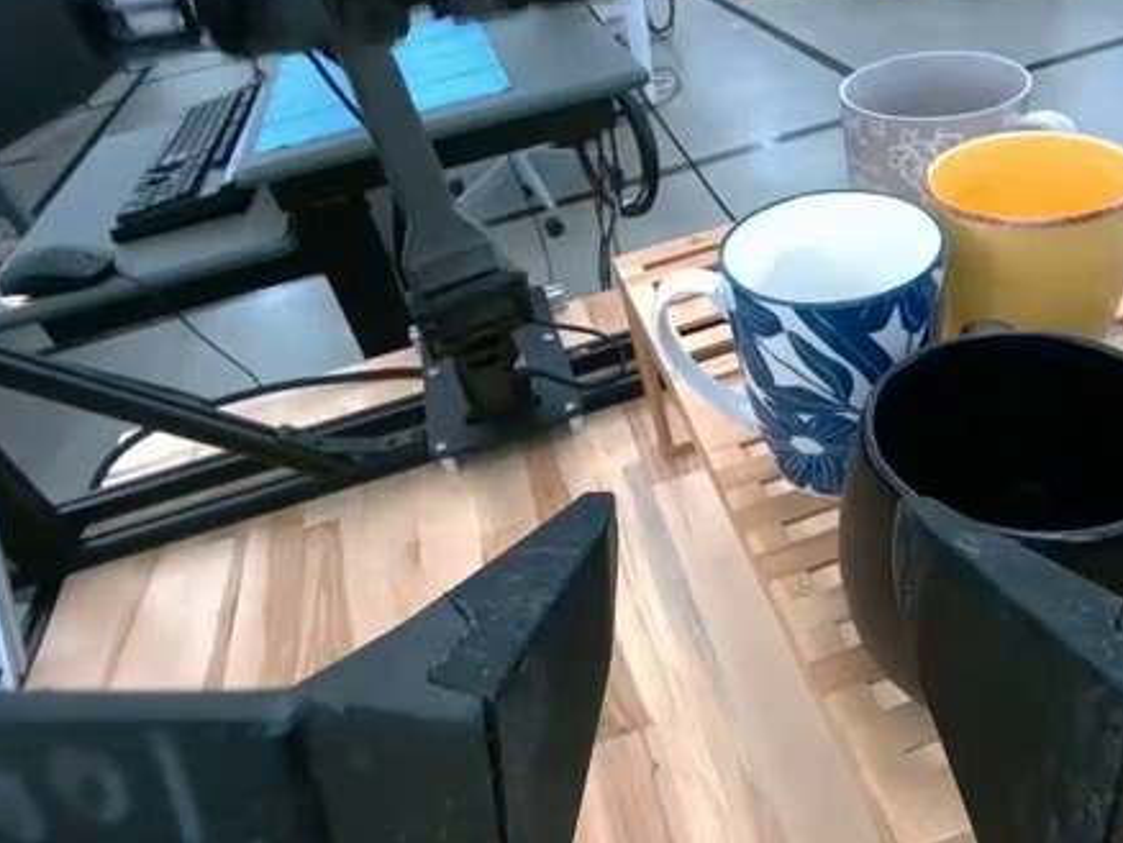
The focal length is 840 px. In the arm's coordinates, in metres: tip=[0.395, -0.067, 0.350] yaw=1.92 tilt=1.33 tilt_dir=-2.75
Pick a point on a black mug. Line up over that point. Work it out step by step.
Black mug: pixel (1031, 477)
Where the gripper would land: below the image
Offset right in the image ≈ 0.087 m
Offset up in the image ≈ 0.132 m
Image right, in the arm's axes = (cos(yaw), sin(yaw)) = (cos(1.92), sin(1.92)) = (-0.342, 0.940)
Image up, in the arm's axes = (-sin(yaw), cos(yaw)) = (-0.940, -0.342)
Move = offset right × image right + offset up × image up = 0.087 × (-0.342, 0.940) + 0.132 × (-0.940, -0.342) = (-0.154, 0.037) m
Goal = tip + move = (0.395, -0.067) + (-0.154, 0.037) = (0.241, -0.030) m
Distance to move = √((-0.154)² + 0.037²) = 0.158 m
Lined up to begin with (within 0.02 m)? 0.158 ≥ 0.02, so no
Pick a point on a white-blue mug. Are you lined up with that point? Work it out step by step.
White-blue mug: pixel (826, 308)
Where the gripper would land: below the image
Offset right in the image ≈ 0.029 m
Offset up in the image ≈ 0.174 m
Image right, in the arm's axes = (cos(yaw), sin(yaw)) = (cos(1.92), sin(1.92)) = (-0.342, 0.940)
Image up, in the arm's axes = (-sin(yaw), cos(yaw)) = (-0.940, -0.342)
Move = offset right × image right + offset up × image up = 0.029 × (-0.342, 0.940) + 0.174 × (-0.940, -0.342) = (-0.173, -0.032) m
Goal = tip + move = (0.395, -0.067) + (-0.173, -0.032) = (0.222, -0.099) m
Distance to move = √((-0.173)² + (-0.032)²) = 0.176 m
Lined up (within 0.02 m)? 0.176 ≥ 0.02, so no
